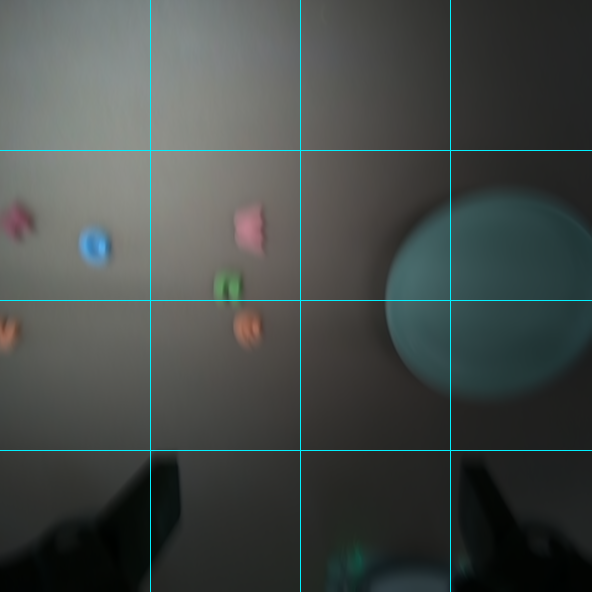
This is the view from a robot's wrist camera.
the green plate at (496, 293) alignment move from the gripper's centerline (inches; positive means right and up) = [+6, +1]
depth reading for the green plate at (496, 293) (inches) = 18
